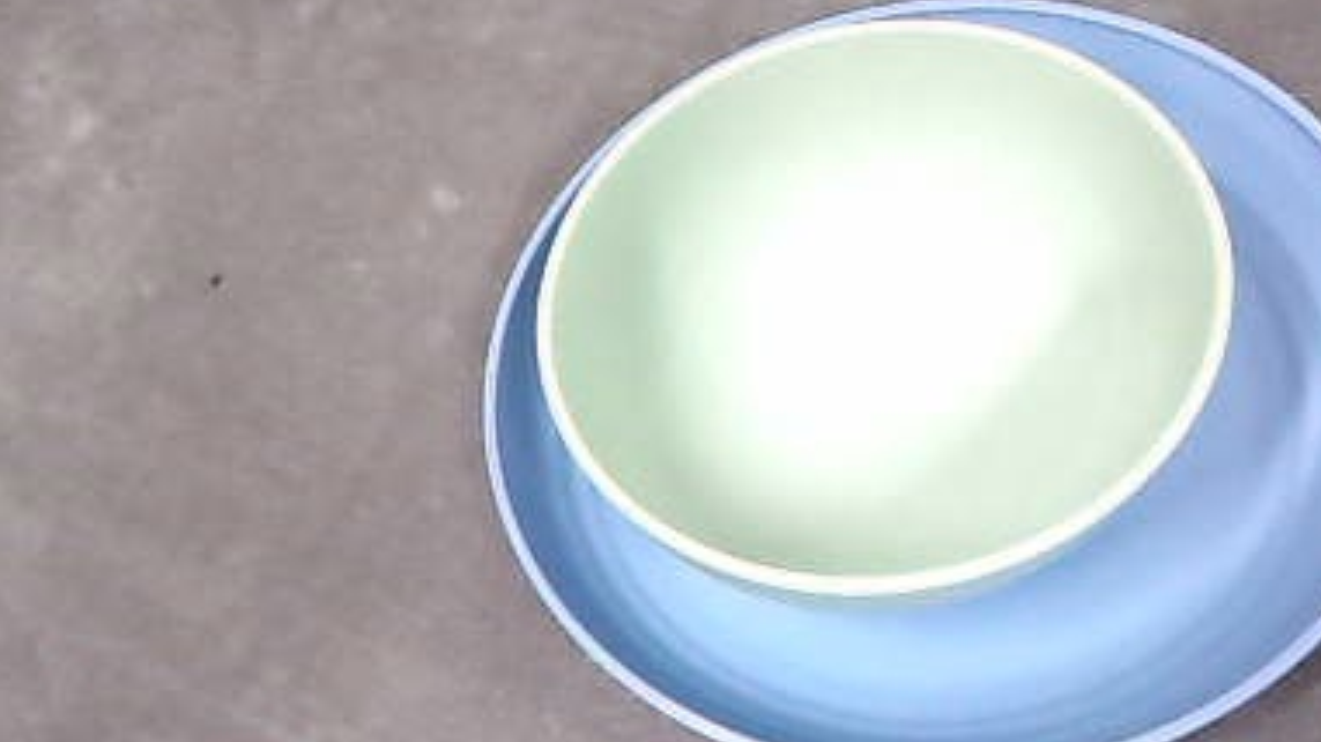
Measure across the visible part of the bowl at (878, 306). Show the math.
True span ≈ 13.7 cm
Opposite edges: (542, 308), (1232, 308)
Apparent span = 1232 - 542 = 690 px
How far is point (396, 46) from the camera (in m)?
0.460
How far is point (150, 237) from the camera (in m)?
0.453
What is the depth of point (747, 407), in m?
0.382
